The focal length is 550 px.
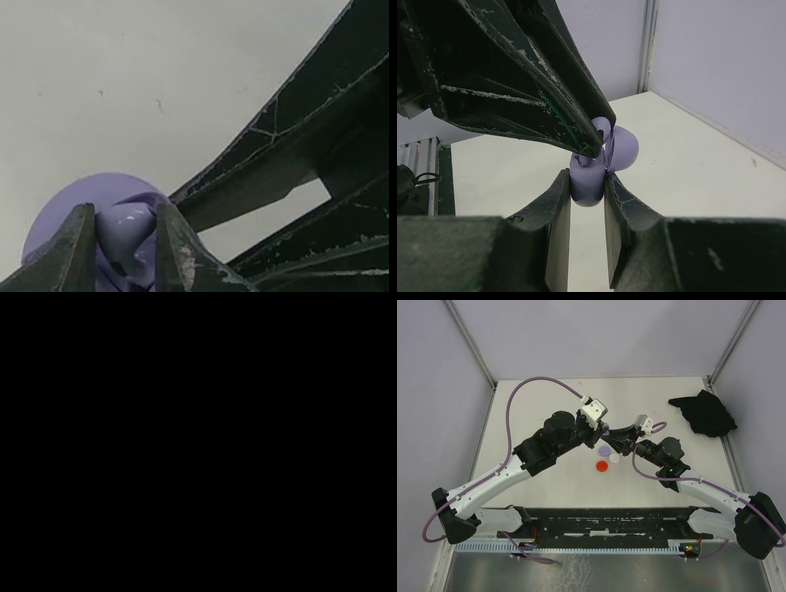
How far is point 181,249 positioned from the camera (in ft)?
0.359

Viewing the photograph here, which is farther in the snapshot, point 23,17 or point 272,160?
point 23,17

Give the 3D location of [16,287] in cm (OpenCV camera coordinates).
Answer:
(-2.9, 2.3, 8.8)

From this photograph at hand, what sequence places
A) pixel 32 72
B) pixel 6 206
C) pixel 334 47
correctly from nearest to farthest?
pixel 334 47 → pixel 6 206 → pixel 32 72

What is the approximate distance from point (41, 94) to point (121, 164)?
0.110 metres

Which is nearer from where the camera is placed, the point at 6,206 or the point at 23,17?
the point at 6,206

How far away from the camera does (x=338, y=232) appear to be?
0.143 meters

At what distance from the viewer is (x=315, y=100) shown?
0.153 metres

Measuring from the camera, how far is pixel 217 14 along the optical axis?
0.570m

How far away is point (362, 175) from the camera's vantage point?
0.183 meters

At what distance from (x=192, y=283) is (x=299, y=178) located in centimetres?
10.2

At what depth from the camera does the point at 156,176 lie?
1.613ft

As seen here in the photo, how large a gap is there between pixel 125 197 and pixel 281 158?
46 mm

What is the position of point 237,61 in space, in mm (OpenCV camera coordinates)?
(40, -83, 546)

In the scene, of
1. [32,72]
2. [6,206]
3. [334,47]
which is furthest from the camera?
[32,72]

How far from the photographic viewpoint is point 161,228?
0.125 metres

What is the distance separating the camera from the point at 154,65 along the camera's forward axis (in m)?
0.542

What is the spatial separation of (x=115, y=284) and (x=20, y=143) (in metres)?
0.377

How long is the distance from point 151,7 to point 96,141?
163 mm

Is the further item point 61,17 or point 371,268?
point 61,17

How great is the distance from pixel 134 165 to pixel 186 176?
0.158ft

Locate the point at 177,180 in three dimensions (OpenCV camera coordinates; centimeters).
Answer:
(-1.7, 3.1, 49.0)

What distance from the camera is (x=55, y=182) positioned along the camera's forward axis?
1.592 feet
